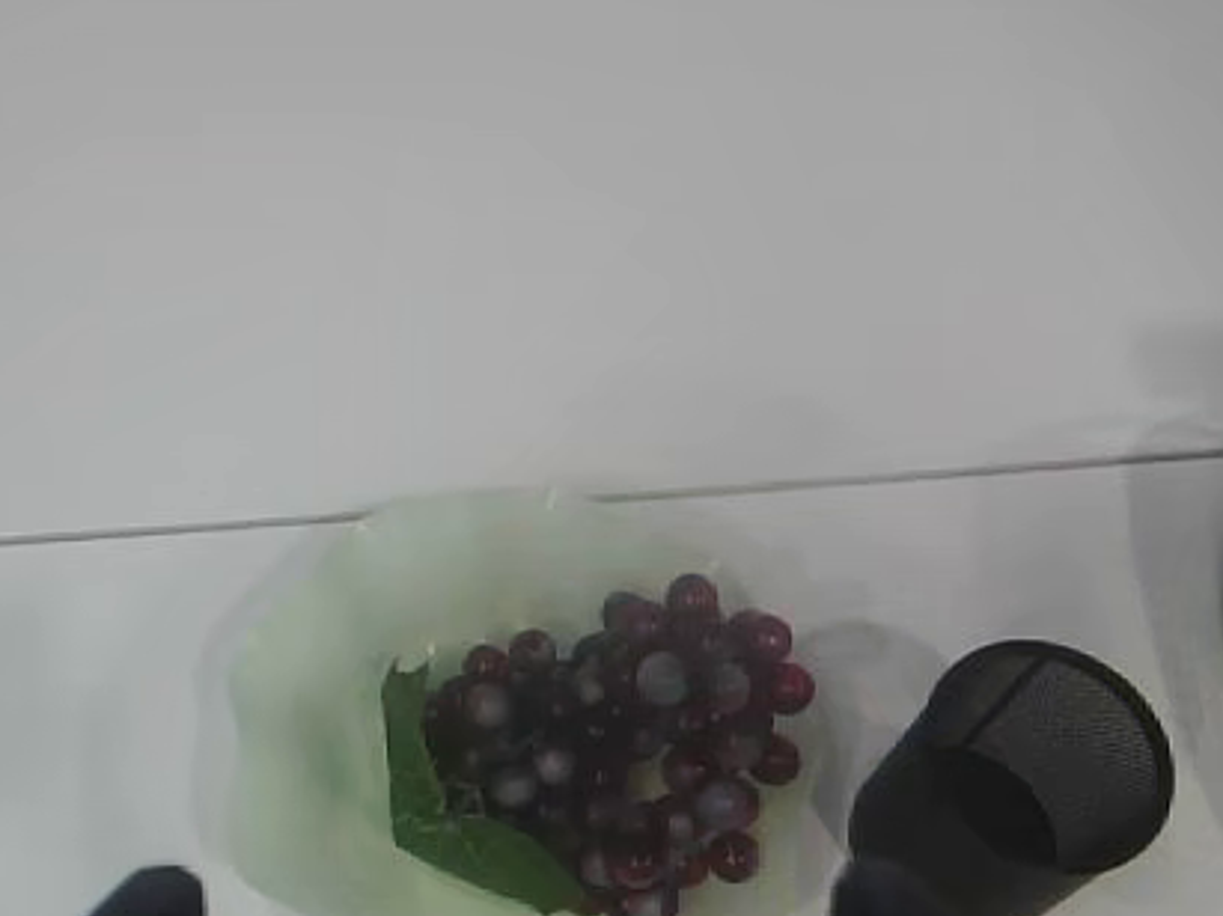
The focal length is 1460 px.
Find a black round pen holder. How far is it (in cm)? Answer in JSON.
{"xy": [1025, 783], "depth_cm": 58.2}
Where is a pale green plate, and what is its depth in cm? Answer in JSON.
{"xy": [441, 575], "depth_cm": 58.7}
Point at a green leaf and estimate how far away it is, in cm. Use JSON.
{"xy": [495, 858], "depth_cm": 52.7}
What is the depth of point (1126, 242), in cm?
72.8
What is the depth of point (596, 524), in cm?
58.1
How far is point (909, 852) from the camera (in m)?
0.524
